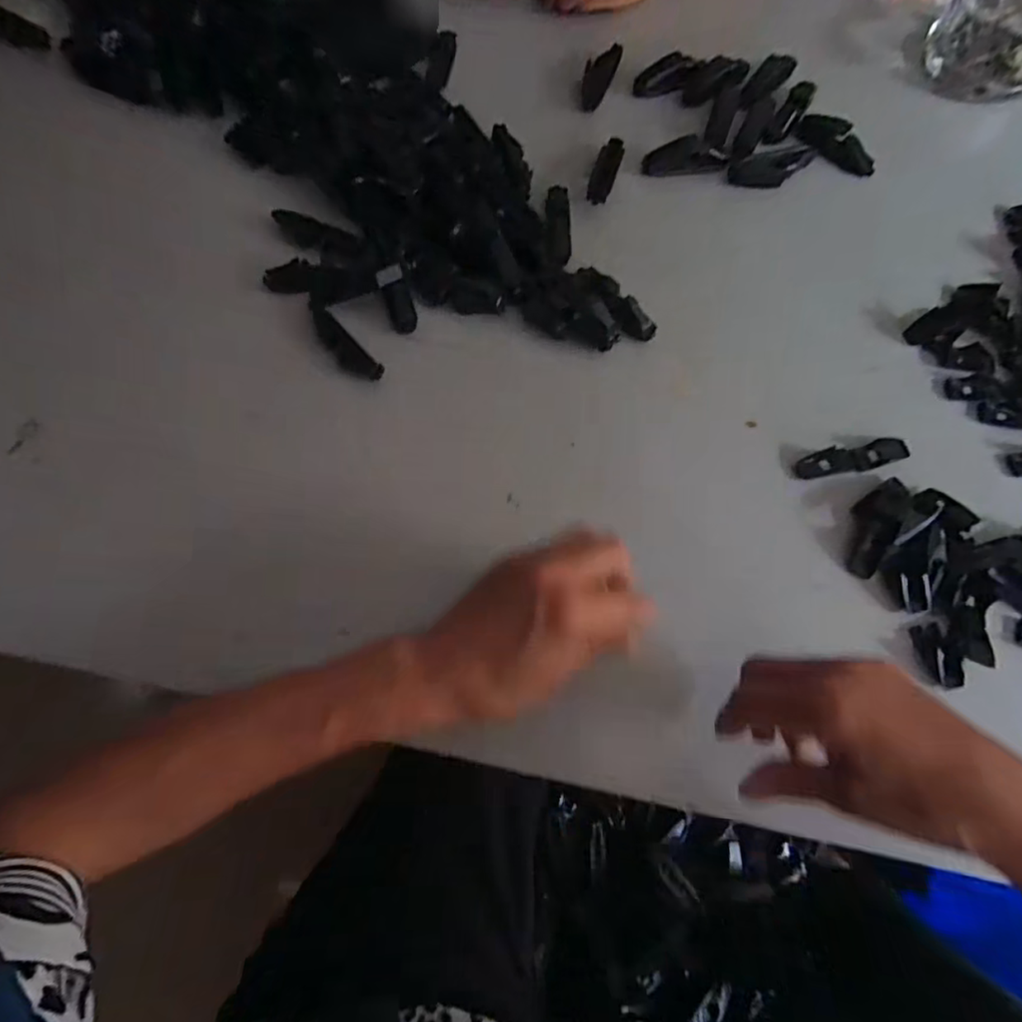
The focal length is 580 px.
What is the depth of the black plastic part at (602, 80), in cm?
52.9
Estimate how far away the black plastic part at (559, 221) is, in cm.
47.3
